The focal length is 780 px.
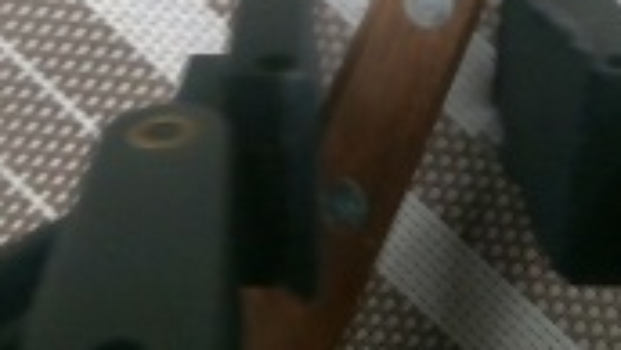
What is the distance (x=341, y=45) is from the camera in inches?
3.86

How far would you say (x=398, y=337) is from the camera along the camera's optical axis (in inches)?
4.26

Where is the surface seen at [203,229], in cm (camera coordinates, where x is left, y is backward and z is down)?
(0.8, -6.1, 0.4)

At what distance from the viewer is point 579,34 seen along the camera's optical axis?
0.245ft

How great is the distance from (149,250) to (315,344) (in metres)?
0.04

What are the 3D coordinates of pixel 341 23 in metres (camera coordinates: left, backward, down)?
(-0.004, -0.101, -0.020)

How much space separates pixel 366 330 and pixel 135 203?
0.172 feet

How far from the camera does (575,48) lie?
0.07 m

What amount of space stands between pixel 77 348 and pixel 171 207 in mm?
14

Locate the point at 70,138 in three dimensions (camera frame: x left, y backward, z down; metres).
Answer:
(0.032, -0.108, -0.005)

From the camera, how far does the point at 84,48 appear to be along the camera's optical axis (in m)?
0.11

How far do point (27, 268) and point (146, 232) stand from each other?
0.01 m

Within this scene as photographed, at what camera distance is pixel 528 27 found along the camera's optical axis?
0.08 meters

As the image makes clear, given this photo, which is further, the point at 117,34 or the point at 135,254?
the point at 117,34

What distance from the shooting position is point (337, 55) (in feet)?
0.32

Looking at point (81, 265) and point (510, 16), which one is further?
point (510, 16)

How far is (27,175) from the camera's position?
108mm

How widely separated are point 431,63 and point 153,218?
4.3cm

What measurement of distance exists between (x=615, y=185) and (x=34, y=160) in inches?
2.93

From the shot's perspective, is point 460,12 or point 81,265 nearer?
point 81,265

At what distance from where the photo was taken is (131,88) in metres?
0.11
